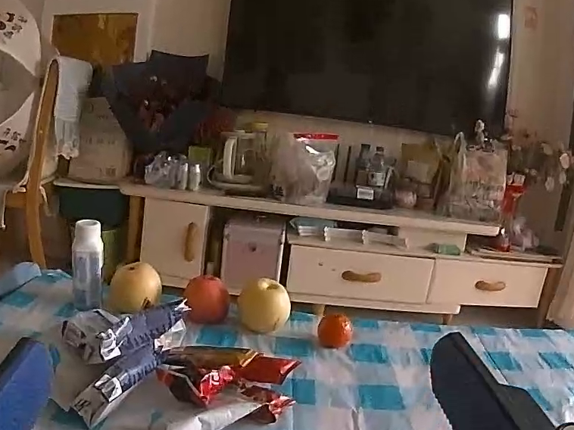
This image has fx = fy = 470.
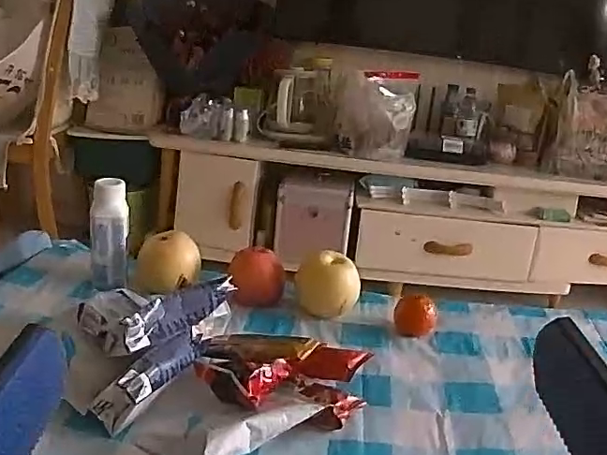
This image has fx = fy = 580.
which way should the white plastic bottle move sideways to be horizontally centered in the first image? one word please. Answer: right
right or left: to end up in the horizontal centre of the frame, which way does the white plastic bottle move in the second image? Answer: right
